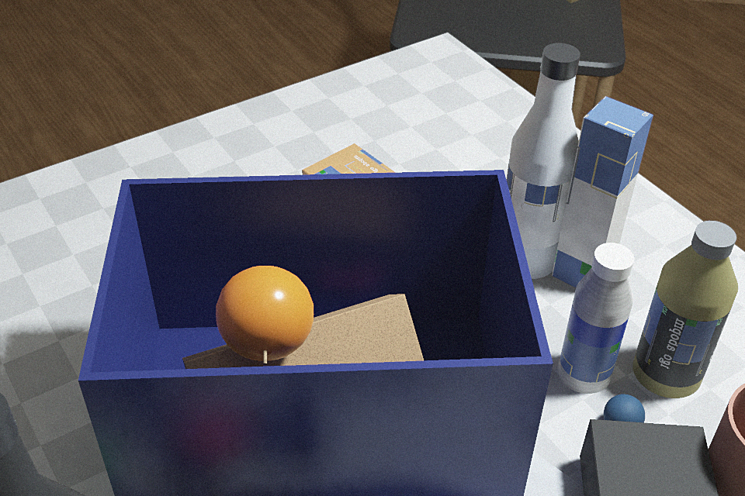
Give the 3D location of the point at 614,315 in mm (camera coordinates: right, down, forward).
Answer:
(189, 53, 737)

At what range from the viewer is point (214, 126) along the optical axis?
1078 mm

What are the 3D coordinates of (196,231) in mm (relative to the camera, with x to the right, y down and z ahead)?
(-143, -14, 768)

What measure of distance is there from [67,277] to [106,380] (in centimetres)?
33.6

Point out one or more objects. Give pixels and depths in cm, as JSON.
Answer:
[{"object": "bottle", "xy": [687, 314], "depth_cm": 73.4}]

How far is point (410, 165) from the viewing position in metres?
1.030

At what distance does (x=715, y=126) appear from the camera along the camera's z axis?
7.756 ft

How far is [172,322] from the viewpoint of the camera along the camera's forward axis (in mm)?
840

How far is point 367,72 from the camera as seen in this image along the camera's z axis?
116.5cm

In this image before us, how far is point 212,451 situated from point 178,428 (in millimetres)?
34

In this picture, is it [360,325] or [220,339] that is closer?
[360,325]

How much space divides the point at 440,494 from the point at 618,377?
213mm

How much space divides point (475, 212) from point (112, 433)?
1.088 feet

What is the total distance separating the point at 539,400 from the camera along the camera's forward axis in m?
0.629

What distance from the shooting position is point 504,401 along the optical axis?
24.74 inches

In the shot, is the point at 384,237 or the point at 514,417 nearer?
the point at 514,417

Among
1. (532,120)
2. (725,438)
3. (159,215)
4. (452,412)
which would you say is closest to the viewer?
(452,412)

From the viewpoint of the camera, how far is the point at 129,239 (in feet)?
2.388
